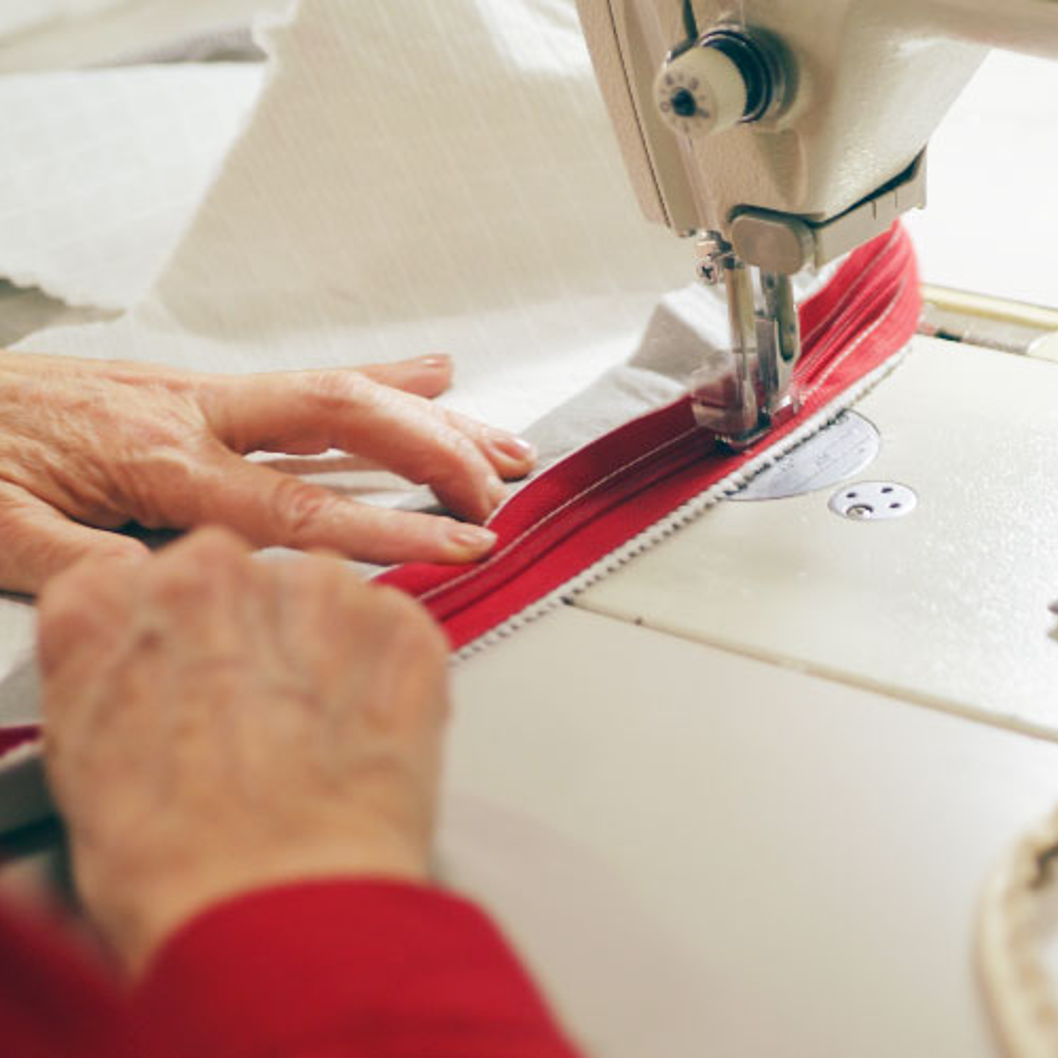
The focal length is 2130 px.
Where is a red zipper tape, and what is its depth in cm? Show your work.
Location: (665, 458)
Edges: (436, 614), (915, 280)
Size in pixels = √((915 − 436)² + (614 − 280)²) = 584 px
Real size ≈ 16.9 cm
Depth = focal length × real size ÷ size in pixels = 2130 × 16.9 ÷ 584 = 61.6 cm
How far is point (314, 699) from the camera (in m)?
0.452
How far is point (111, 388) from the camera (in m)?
0.636
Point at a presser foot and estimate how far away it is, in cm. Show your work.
Location: (752, 354)
Edges: (745, 447), (748, 265)
Size in pixels = √((748 − 745)² + (447 − 265)²) = 182 px
Real size ≈ 5.4 cm
Depth = focal length × real size ÷ size in pixels = 2130 × 5.4 ÷ 182 = 63.2 cm
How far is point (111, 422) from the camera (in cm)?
62.1
